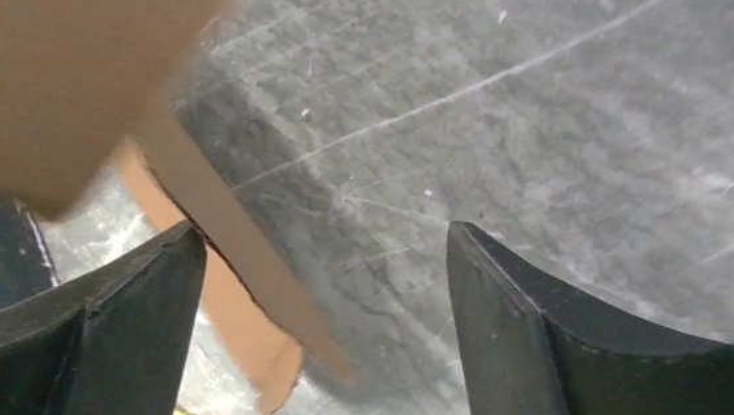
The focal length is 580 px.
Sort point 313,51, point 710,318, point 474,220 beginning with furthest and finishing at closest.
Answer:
point 313,51
point 474,220
point 710,318

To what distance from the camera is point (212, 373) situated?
0.353 m

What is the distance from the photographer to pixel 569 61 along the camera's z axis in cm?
30.2

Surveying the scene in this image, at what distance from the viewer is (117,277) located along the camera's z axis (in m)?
0.101

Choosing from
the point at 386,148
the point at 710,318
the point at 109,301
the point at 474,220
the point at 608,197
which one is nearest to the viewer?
the point at 109,301

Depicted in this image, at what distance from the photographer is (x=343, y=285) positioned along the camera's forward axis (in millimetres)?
330

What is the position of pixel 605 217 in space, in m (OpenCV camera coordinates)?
(0.114, 0.004, 0.282)

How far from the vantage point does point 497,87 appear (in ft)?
1.032

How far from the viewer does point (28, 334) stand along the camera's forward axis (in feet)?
0.246

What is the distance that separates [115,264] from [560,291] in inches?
3.22

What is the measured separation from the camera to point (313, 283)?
0.337 m

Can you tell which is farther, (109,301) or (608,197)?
(608,197)

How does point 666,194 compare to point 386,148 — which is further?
point 386,148

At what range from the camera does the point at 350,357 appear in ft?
1.049

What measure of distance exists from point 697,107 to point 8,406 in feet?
0.970

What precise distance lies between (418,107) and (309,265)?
11.2 centimetres

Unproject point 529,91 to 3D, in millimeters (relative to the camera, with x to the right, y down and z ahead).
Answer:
(87, -62, 307)

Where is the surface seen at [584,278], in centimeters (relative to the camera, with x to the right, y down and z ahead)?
(10.3, 3.3, 28.1)

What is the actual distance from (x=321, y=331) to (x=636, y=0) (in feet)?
0.793

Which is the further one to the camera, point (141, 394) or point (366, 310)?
point (366, 310)

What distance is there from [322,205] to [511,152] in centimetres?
11.3

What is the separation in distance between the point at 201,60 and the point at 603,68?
26.9 centimetres

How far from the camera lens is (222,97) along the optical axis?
0.392 metres
